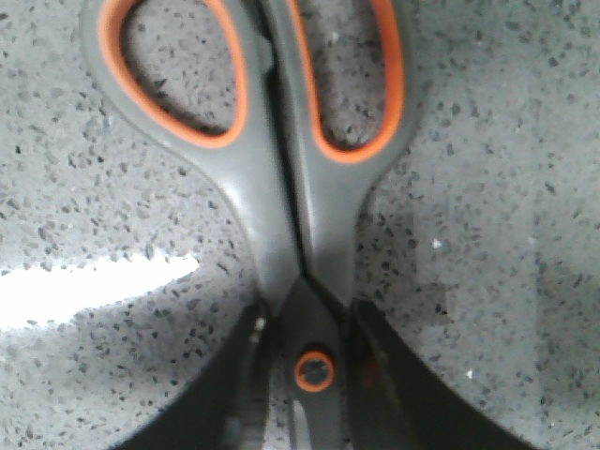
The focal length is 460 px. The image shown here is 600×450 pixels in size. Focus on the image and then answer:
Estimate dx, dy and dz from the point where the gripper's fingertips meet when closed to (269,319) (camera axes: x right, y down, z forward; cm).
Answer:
(-0.9, -0.5, 0.0)

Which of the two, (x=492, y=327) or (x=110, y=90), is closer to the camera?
(x=110, y=90)

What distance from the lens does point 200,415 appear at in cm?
7.0

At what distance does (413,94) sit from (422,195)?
3.0 centimetres

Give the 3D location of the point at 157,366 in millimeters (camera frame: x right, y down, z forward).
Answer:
(-41, 42, 130)

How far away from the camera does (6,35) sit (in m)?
0.12

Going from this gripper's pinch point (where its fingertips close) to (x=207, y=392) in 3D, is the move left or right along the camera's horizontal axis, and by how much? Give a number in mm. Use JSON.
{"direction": "left", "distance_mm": 17}

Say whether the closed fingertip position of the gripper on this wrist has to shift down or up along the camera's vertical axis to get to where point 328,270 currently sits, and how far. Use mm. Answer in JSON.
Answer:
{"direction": "up", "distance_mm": 17}

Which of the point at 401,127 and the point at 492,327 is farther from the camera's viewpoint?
the point at 492,327

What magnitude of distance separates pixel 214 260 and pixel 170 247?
1.2cm

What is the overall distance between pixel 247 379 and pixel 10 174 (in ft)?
0.28

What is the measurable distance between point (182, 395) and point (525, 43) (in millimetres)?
128

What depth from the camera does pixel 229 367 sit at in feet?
0.28

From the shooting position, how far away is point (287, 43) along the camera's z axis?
4.52 inches

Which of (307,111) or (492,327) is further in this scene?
(492,327)

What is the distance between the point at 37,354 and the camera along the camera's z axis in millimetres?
126

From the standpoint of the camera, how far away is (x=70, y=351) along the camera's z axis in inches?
4.99

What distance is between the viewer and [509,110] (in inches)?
5.28

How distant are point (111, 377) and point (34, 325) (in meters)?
0.03

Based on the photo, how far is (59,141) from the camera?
12.2 cm

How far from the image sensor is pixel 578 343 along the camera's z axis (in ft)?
0.47

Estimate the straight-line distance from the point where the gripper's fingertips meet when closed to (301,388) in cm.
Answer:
1.2

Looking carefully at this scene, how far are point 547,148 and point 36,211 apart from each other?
0.475 feet

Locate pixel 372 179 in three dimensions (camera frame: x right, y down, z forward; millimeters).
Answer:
(18, -9, 121)

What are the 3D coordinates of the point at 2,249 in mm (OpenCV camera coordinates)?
(-80, 9, 123)
